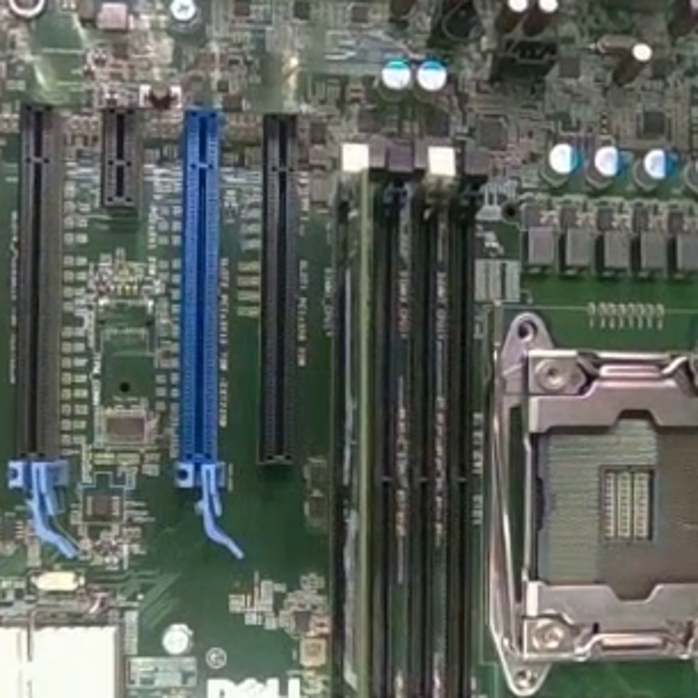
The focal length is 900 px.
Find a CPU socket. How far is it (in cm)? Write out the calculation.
Position in the image: (628, 532)
Edges: (628, 353), (635, 657)
Apparent size = √((635 - 628)² + (657 - 353)²) = 304 px
Real size ≈ 8.3 cm
Depth = focal length · real size / apparent size = 900 · 8.3 / 304 = 24.6 cm
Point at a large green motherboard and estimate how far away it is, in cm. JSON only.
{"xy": [195, 669], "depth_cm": 23.7}
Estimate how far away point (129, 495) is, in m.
0.236
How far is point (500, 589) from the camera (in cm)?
24.3
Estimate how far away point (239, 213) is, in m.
0.239
